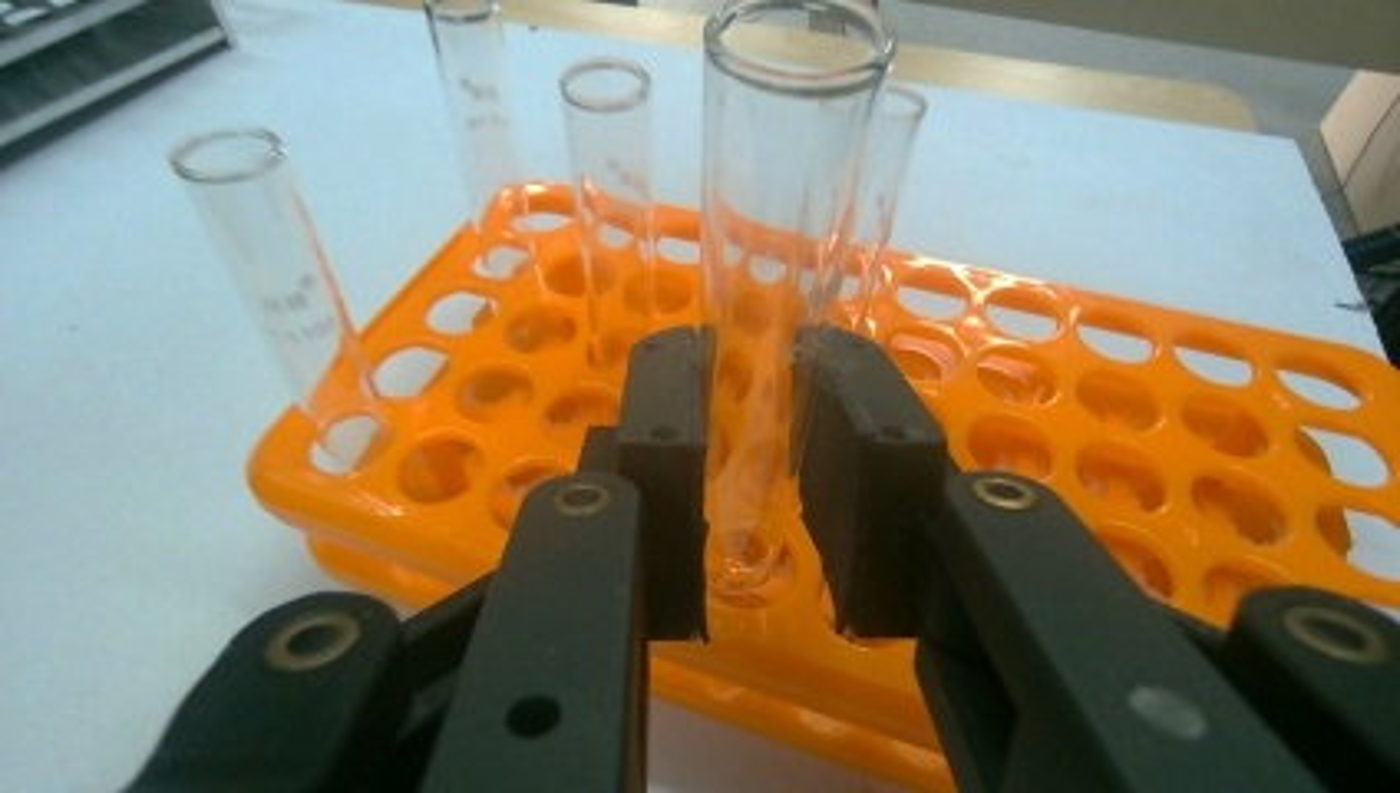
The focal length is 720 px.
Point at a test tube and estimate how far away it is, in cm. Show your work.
Position in the image: (308, 322)
Opposite edges: (251, 314), (331, 275)
Span in the image = sqrt((331 - 251)^2 + (314 - 275)^2) = 89 px
Real span ≈ 1.4 cm
Distance = focal length * real span / span in the image = 720 * 1.4 / 89 = 11.3 cm
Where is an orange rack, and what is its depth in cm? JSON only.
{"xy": [1196, 424], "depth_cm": 16.4}
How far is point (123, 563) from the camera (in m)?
0.188
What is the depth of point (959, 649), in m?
0.073
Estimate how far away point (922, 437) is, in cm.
7.6
